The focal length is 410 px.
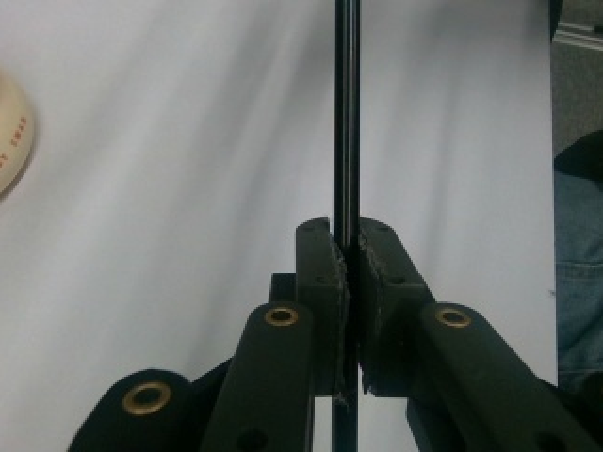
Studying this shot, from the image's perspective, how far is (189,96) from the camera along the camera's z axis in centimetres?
23.7

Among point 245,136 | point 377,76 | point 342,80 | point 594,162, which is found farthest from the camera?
point 594,162

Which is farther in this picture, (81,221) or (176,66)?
(176,66)

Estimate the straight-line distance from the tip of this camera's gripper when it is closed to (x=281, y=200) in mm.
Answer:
100

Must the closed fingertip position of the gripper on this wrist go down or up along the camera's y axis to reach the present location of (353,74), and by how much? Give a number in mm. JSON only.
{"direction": "up", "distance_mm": 45}

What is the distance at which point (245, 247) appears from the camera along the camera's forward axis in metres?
0.198

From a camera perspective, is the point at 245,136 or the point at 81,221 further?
the point at 245,136

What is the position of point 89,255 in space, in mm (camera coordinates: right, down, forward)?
(-101, 14, 196)

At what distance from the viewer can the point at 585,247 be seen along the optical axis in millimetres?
293

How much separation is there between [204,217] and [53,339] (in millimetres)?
85

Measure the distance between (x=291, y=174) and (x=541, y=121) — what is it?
0.149m

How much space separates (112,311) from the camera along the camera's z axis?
7.26 inches

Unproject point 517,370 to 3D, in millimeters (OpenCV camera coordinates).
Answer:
(32, 22, 61)

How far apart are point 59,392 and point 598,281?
0.337 meters

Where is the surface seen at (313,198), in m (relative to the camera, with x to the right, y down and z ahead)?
(0.006, -0.014, 0.210)

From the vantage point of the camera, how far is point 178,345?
17.8 cm

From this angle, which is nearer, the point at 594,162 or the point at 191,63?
the point at 191,63

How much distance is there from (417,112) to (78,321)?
0.205m

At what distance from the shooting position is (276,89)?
24.0cm

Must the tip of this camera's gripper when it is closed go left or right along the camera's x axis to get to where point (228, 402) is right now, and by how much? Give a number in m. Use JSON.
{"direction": "left", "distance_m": 0.021}

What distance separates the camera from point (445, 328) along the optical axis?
7.1 centimetres

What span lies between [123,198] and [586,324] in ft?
1.038

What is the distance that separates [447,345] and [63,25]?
30.2 cm

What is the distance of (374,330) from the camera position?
0.082 meters

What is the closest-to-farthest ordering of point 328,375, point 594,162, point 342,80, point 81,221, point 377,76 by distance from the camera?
point 328,375 → point 342,80 → point 81,221 → point 377,76 → point 594,162

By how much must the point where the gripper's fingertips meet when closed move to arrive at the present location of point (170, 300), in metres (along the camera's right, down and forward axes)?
(-0.070, 0.026, 0.074)

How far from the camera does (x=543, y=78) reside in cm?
24.8
